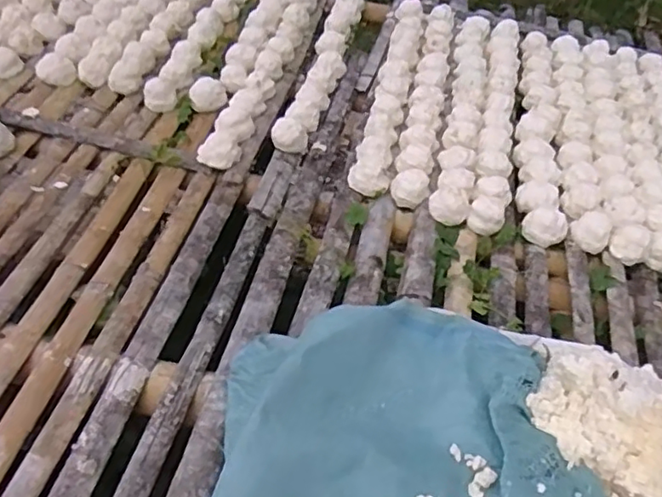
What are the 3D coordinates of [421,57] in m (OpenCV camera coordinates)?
(0.212, -0.446, 1.436)

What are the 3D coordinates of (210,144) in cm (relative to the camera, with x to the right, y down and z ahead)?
(-22.4, -19.4, 114.5)

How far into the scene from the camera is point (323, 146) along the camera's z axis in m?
1.218

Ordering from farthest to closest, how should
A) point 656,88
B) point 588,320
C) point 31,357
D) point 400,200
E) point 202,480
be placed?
point 656,88 > point 400,200 > point 588,320 > point 31,357 > point 202,480

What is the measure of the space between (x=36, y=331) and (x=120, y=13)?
2.862 ft

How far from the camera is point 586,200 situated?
112.7 centimetres

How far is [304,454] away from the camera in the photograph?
691 mm

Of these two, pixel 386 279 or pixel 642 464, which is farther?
pixel 386 279

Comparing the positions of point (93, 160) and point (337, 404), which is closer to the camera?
point (337, 404)

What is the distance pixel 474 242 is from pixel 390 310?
295 mm

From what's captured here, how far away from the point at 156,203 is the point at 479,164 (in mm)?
605

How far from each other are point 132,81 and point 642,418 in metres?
1.127

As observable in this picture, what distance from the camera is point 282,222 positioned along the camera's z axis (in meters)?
1.070

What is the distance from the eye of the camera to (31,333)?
2.879 feet

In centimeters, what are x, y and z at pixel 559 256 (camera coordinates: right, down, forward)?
(40.1, 1.4, 107.9)

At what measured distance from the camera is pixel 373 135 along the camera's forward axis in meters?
1.188

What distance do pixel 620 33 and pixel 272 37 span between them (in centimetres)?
94.8

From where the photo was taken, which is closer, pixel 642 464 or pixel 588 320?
pixel 642 464

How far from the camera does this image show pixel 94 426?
780 mm

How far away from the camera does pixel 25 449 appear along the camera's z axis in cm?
74.9

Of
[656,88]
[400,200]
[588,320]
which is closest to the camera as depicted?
[588,320]

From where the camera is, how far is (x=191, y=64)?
133.6cm

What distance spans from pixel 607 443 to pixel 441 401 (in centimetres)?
21.1
